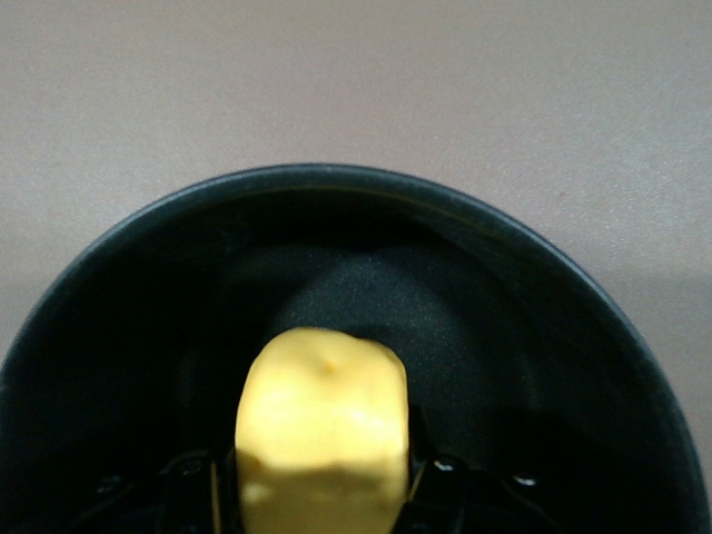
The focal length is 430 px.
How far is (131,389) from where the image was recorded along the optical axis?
146 millimetres

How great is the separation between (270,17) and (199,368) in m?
0.149

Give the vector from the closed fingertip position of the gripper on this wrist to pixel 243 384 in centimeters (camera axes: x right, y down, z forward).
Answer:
(-3.6, -1.3, 0.9)

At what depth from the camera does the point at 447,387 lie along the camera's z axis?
0.168 m

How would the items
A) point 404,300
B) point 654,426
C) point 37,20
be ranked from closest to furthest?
1. point 654,426
2. point 404,300
3. point 37,20

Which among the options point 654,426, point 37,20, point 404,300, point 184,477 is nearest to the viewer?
point 654,426

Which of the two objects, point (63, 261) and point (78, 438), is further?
point (63, 261)

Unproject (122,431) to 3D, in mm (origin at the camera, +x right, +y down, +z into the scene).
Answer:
(-80, 55, 145)

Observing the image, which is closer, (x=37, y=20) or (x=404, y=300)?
(x=404, y=300)

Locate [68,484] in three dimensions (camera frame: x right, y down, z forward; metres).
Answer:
(-0.085, 0.063, 0.124)

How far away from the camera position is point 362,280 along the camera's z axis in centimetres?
17.1

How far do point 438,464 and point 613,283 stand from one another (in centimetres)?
10.8

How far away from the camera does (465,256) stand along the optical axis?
0.159 meters

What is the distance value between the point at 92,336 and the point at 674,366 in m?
0.206

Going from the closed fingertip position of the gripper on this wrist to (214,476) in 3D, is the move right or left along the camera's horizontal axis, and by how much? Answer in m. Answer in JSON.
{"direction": "left", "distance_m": 0.027}

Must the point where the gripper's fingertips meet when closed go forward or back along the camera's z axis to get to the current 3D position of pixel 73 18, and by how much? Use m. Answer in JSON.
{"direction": "forward", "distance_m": 0.026}

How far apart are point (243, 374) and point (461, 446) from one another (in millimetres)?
91

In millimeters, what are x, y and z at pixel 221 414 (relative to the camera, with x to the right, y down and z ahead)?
(-55, 58, 171)

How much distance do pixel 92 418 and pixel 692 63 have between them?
0.247 meters

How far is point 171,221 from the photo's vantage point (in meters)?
0.103

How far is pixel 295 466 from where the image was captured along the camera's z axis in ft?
0.394

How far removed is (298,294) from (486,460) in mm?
98

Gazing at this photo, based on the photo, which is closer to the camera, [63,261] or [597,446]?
[597,446]

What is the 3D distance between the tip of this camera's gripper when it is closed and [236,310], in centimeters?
5.8

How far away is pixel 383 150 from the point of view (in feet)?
0.581

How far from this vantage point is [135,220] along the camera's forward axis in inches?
3.87

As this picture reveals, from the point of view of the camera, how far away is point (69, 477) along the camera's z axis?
12.4 cm
